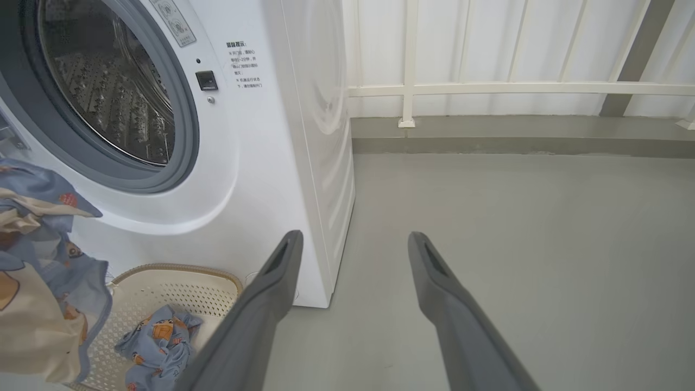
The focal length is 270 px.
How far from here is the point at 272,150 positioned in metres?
0.306

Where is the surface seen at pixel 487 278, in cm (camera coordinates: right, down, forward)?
(27.7, 16.6, 52.1)

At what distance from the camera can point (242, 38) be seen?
241 millimetres

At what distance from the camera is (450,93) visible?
2.899 ft

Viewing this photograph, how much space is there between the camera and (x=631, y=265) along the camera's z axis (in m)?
0.501

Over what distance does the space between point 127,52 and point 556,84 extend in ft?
3.807

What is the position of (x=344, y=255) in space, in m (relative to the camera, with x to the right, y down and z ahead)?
(-0.004, 0.138, 0.604)

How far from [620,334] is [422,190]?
49.1 centimetres

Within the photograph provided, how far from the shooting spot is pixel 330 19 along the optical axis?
41.6 centimetres

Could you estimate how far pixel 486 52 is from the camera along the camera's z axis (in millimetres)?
844

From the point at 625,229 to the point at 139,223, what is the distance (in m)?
0.990

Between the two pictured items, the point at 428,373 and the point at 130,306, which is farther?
the point at 130,306

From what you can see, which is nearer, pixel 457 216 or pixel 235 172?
pixel 235 172

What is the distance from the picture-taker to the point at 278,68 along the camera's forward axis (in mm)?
260

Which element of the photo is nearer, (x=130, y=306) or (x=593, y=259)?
(x=130, y=306)

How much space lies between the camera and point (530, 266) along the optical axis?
531 mm

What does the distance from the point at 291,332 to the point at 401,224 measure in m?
0.352

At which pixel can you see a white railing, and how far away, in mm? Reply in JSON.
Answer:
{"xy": [488, 86], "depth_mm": 862}
